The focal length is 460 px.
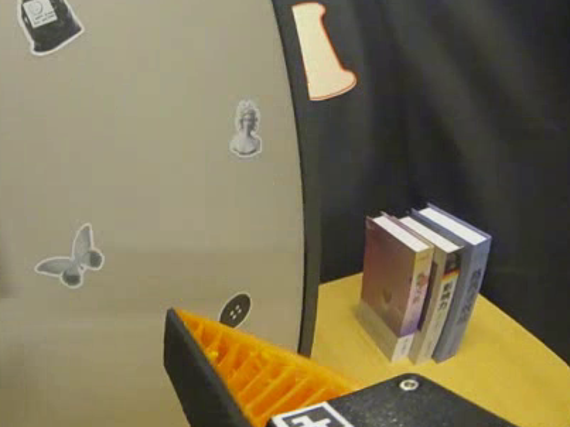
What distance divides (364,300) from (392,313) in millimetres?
114

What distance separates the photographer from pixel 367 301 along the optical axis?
0.779 m

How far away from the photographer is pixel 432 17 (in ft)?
3.462

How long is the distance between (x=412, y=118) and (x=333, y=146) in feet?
0.800

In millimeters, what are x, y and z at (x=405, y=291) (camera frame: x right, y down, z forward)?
(177, 126, 630)

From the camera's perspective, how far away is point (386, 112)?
4.029 ft

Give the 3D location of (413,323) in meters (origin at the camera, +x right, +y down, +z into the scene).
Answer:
(0.205, 0.183, 0.652)

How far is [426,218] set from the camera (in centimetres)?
66.0

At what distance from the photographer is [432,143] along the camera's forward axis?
46.04 inches

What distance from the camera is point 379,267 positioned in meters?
0.711

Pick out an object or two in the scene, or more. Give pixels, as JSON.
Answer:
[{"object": "tall pale grey cabinet", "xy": [61, 120]}]

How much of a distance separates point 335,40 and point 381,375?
914mm

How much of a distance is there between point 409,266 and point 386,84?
30.33 inches

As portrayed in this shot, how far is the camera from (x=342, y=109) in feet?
3.881

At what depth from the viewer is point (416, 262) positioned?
59.3cm
